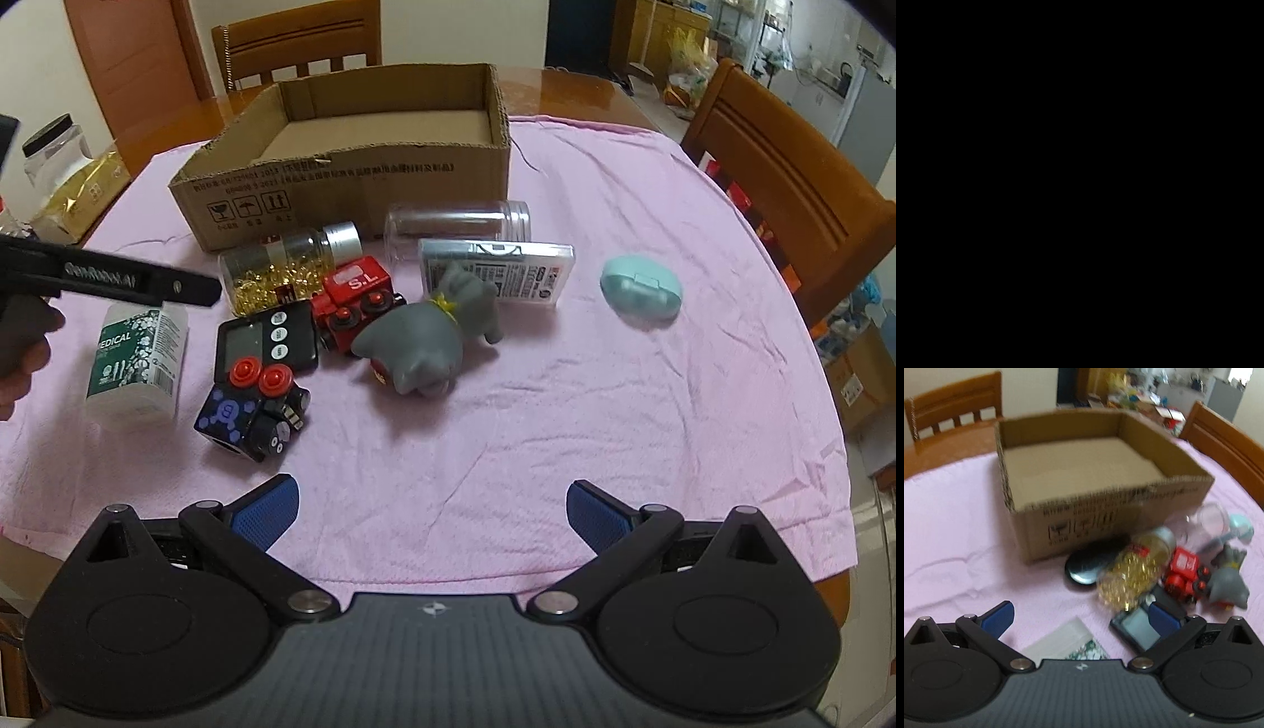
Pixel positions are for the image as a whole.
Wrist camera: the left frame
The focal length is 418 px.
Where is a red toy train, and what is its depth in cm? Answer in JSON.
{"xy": [355, 297], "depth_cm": 23.4}
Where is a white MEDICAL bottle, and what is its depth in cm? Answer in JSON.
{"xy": [137, 365], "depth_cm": 19.9}
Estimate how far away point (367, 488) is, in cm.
20.2
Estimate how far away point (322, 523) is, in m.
0.19
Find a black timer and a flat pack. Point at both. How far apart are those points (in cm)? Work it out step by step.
Black timer: pixel (266, 342), depth ~ 24.2 cm
Flat pack: pixel (499, 269), depth ~ 22.6 cm
Difference in the image plane ~ 14.5 cm
Depth difference = 24.2 - 22.6 = 1.6 cm
Total distance = sqrt(difference in the image plane**2 + depth difference**2) = sqrt(14.5**2 + 1.6**2) = 14.6 cm
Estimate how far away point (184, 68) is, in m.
1.39
